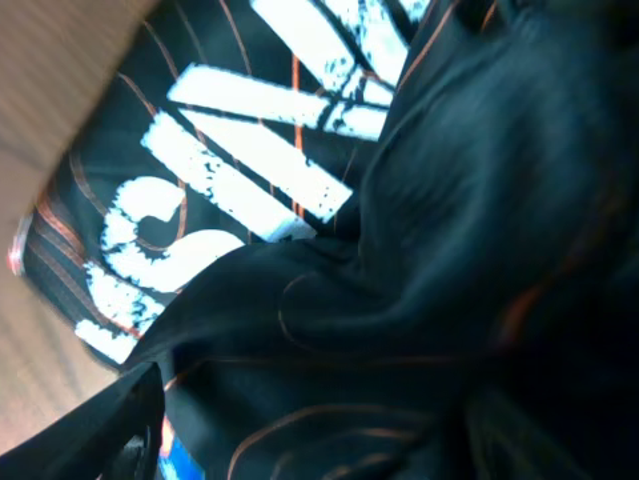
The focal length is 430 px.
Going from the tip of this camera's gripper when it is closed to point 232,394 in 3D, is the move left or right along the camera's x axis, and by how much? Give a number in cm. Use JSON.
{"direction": "left", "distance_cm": 1.8}

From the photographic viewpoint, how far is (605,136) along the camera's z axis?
0.09m

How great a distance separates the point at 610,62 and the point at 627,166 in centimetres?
2.3

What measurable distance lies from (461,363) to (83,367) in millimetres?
174

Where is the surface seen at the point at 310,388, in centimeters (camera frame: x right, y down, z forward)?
(-0.2, 3.3, 9.5)

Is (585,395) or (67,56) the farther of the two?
(67,56)

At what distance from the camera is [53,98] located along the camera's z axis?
191 mm

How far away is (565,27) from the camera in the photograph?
96mm

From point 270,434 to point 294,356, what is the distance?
1.7cm

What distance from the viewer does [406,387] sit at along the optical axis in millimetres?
89

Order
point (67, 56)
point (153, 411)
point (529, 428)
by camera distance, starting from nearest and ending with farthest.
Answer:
point (529, 428) → point (153, 411) → point (67, 56)

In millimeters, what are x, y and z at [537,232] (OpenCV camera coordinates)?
(46, -2, 91)

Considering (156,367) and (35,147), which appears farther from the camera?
(35,147)

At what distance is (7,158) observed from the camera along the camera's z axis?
0.20 m

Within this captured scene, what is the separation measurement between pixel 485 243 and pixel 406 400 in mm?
37

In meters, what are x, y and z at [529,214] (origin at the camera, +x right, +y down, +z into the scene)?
(0.044, -0.005, 0.092)

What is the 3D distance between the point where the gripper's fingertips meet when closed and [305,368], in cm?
0.6

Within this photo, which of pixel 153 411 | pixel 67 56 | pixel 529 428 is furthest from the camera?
pixel 67 56

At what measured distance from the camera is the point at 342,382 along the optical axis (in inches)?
3.66

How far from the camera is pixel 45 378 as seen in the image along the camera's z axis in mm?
200

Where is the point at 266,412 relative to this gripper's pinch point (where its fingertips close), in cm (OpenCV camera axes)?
(-1.0, 0.4, 0.1)

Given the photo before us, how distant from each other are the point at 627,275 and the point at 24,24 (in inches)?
9.81

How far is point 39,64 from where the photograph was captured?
0.19 metres

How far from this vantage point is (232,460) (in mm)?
98

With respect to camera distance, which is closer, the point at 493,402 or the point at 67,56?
the point at 493,402

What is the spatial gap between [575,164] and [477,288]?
3.3cm

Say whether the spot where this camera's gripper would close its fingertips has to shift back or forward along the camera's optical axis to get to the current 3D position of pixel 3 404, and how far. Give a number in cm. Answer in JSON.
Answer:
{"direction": "forward", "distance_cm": 11.4}
